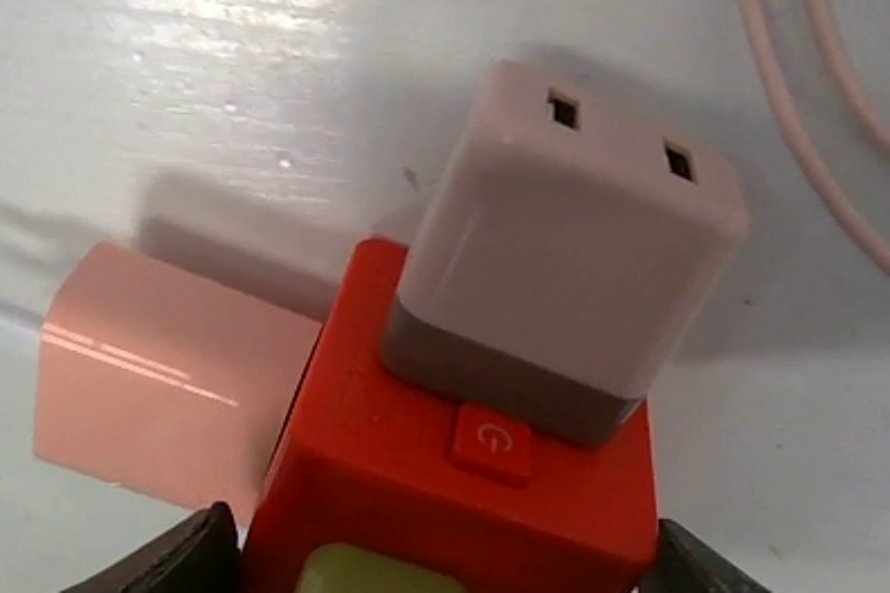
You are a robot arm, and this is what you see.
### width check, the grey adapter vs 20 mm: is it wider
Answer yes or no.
yes

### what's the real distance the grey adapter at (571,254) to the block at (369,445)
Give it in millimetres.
38

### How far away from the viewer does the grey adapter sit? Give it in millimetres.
119

